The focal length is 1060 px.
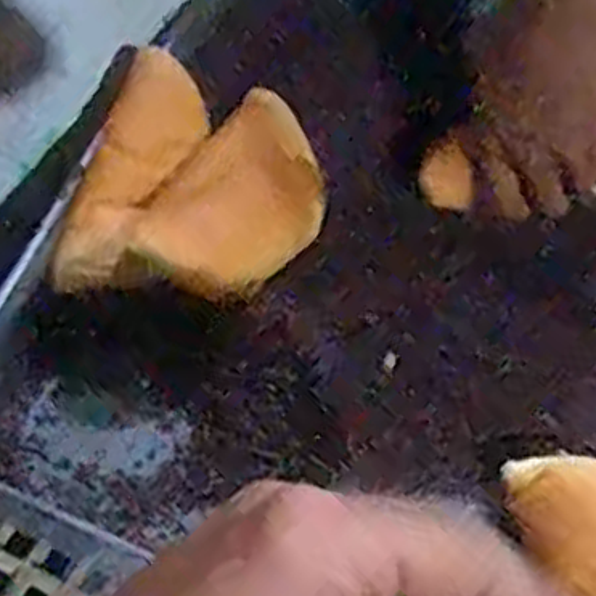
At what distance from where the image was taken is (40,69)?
0.67m

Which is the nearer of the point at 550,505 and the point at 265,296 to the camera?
the point at 550,505

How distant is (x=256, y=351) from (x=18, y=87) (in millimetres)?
246

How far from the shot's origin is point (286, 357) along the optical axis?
58.5cm

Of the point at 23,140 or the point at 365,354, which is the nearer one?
the point at 365,354

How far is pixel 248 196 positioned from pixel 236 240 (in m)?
0.03

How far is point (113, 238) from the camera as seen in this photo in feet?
1.83

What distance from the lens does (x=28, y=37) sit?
653 mm

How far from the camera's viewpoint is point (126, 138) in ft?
1.97

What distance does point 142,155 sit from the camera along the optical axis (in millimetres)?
608

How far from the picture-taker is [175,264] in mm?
566

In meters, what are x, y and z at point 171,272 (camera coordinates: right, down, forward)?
(-0.069, -0.014, 0.569)

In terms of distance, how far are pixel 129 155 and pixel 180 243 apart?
7.5cm

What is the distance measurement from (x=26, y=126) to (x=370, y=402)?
0.992 feet

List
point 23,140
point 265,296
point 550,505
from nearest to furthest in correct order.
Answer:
point 550,505 < point 265,296 < point 23,140

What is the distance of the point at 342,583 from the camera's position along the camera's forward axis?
23.0 cm

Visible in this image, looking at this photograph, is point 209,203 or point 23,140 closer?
point 209,203

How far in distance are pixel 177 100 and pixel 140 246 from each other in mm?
100

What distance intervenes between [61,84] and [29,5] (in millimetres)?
61

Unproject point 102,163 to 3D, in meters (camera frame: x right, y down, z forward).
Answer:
(-0.113, -0.078, 0.598)

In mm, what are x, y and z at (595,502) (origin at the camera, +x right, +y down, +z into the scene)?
(143, 99, 527)

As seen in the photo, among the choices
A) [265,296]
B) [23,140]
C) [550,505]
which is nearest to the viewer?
[550,505]

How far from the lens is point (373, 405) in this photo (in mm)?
581
